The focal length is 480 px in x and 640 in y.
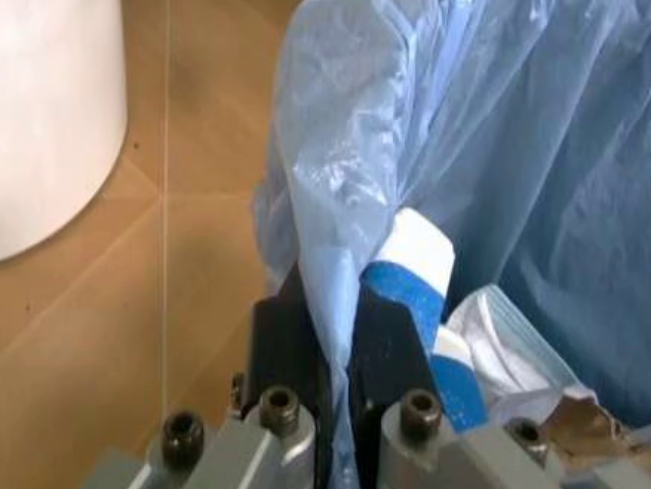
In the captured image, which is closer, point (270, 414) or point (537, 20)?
point (270, 414)

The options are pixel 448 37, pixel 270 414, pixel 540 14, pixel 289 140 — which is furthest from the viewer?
pixel 540 14

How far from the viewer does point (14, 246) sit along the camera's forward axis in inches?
17.39

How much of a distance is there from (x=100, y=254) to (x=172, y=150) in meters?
0.134

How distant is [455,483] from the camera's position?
0.074 m

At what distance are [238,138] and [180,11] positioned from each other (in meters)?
0.196

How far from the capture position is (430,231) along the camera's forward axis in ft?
0.601

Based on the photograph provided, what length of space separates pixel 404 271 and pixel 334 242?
78 millimetres

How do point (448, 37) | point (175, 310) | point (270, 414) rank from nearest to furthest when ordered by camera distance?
point (270, 414)
point (448, 37)
point (175, 310)

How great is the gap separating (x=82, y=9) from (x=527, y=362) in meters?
0.379

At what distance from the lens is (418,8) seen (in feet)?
0.402

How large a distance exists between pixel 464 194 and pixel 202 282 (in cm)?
34.2

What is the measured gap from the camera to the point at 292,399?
85mm

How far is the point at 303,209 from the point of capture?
10.0 cm

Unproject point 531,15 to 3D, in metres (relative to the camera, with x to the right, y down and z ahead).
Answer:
(0.065, -0.055, 0.164)

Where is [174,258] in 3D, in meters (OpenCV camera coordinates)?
(-0.160, 0.011, 0.497)

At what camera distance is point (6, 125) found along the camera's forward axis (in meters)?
0.365

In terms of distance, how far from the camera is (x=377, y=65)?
114 mm

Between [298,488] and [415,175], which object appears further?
[415,175]

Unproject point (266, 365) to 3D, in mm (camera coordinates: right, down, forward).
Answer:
(-12, 18, 94)

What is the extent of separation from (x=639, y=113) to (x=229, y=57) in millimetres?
556

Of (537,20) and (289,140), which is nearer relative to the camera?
(289,140)

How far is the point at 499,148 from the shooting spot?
19.7 cm
